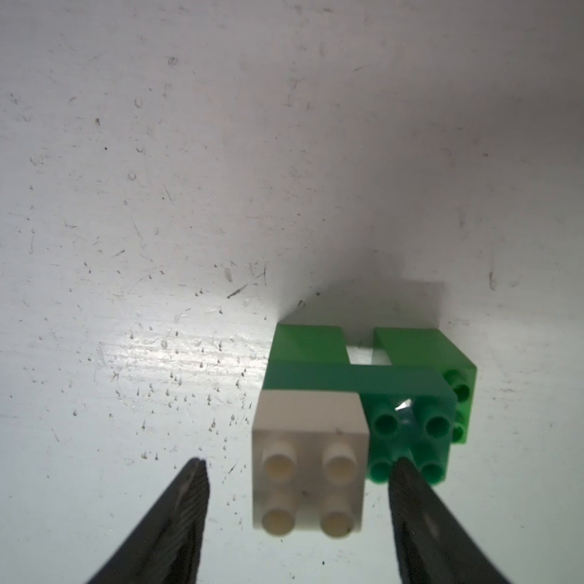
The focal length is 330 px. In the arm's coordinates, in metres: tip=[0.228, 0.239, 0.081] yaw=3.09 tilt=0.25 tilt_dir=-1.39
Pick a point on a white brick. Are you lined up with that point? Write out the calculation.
White brick: at (309, 470)
Where the gripper would land: (300, 475)
Offset right in the picture ≈ 0.002 m
Offset up in the picture ≈ 0.005 m
Picture right, in the arm's axes = (cos(yaw), sin(yaw)) = (cos(3.09), sin(3.09)) = (-0.999, 0.052)
Picture up, in the arm's axes = (-sin(yaw), cos(yaw)) = (-0.052, -0.999)
Move = offset right × picture right + offset up × picture up = 0.002 × (-0.999, 0.052) + 0.005 × (-0.052, -0.999) = (-0.002, -0.005) m
Target = tip + move = (0.228, 0.239) + (-0.002, -0.005) = (0.226, 0.234) m
Distance to move = √((-0.002)² + (-0.005)²) = 0.005 m
Lined up (within 0.02 m)? 0.005 < 0.02, so yes
